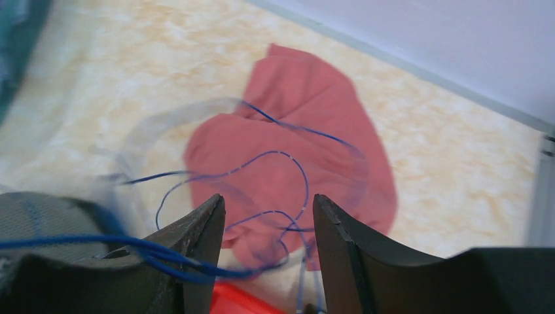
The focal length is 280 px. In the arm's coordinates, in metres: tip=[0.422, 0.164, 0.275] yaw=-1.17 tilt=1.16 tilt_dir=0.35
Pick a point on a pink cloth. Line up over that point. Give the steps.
Pink cloth: at (299, 88)
Spot straight below the gripper: (255, 223)
Offset right in the picture ≈ 0.065 m
Offset up in the picture ≈ 0.205 m
Picture right, in the arm's axes = (cos(yaw), sin(yaw)) = (cos(-1.17), sin(-1.17)) = (0.390, -0.921)
Picture up, in the arm's axes = (-sin(yaw), cos(yaw)) = (0.921, 0.390)
Move = offset right * picture right + offset up * picture up = 0.065 * (0.390, -0.921) + 0.205 * (0.921, 0.390) = (0.214, 0.020) m
New position = tip + move = (0.422, 0.164) + (0.214, 0.020) = (0.636, 0.184) m
Distance to move = sqrt(0.214^2 + 0.020^2) = 0.215 m
Already lined up (within 0.02 m)? 0.215 >= 0.02, so no
